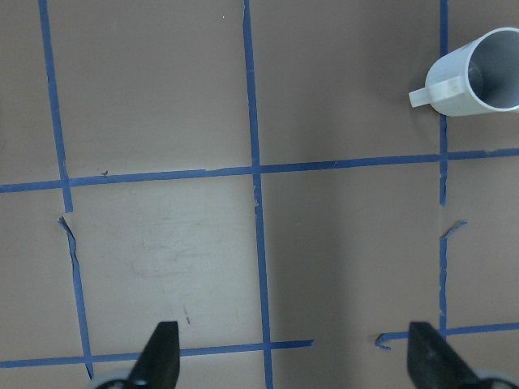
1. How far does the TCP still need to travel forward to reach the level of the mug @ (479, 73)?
Approx. 31.4 centimetres
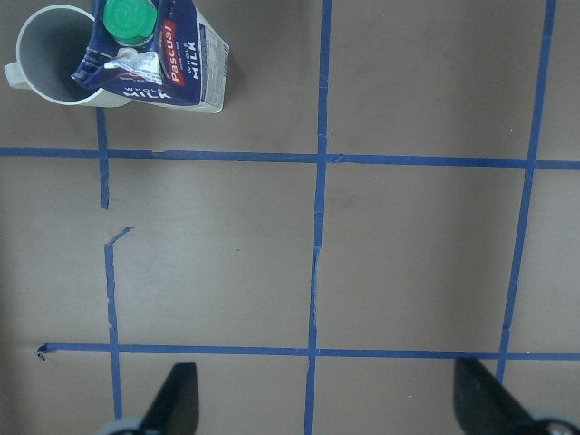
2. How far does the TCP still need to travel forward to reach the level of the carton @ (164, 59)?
Approx. 12.9 centimetres
